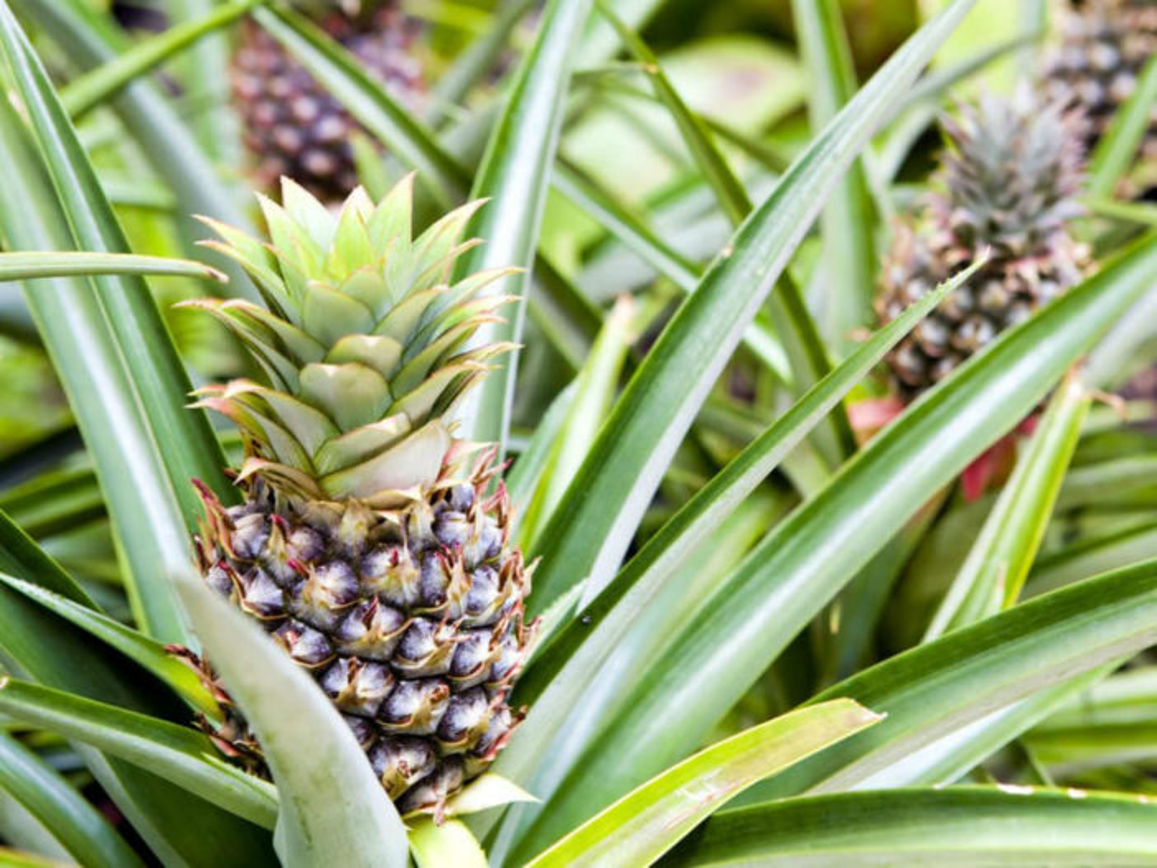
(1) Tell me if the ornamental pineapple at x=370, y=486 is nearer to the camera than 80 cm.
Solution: yep
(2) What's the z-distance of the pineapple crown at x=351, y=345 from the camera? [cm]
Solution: 53 cm
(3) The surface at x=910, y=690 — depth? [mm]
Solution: 602 mm
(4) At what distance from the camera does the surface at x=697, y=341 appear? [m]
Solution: 0.64 m
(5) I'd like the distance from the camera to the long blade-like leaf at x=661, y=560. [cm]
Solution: 57 cm
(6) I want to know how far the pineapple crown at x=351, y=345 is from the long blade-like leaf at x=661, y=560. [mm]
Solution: 131 mm
